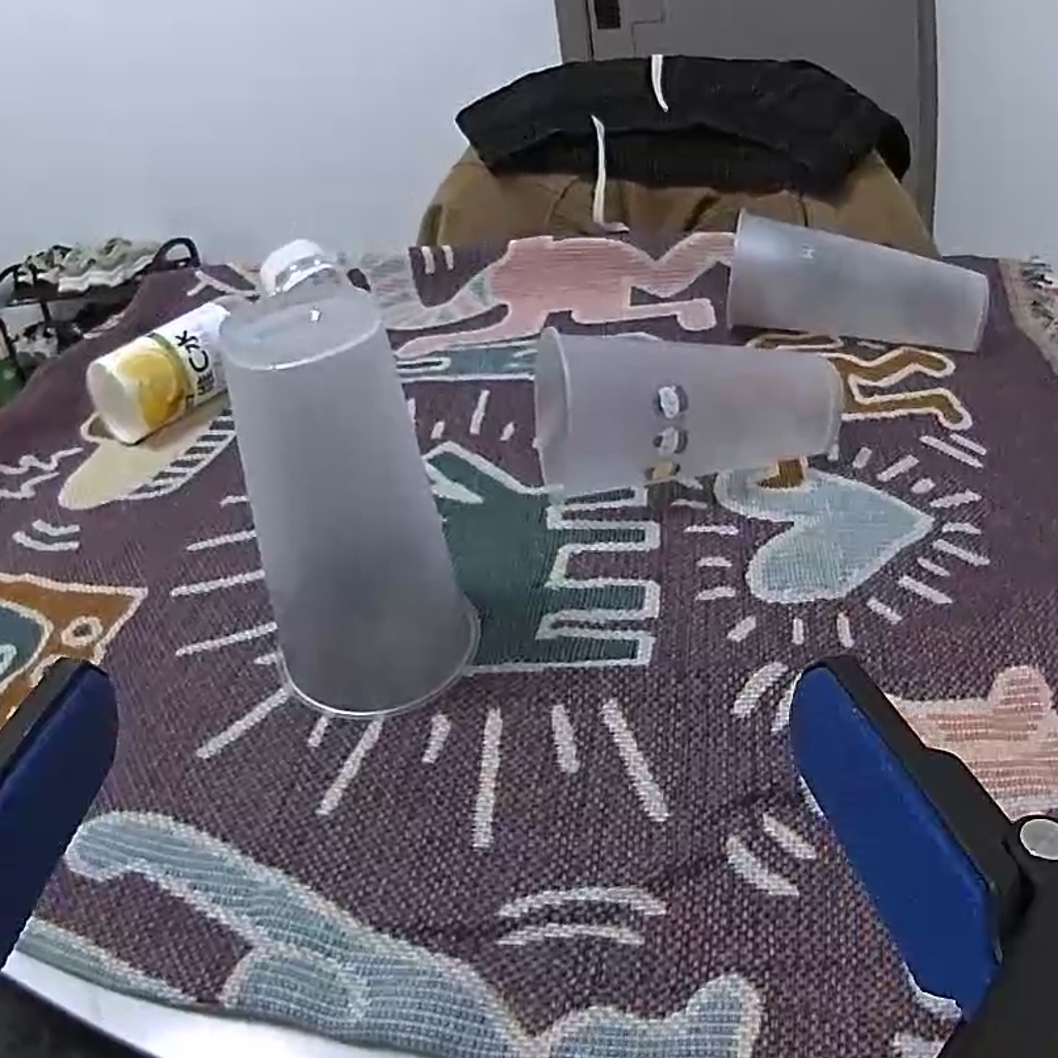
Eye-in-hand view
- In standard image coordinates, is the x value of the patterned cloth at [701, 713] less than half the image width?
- No.
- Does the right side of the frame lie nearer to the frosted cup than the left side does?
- No.
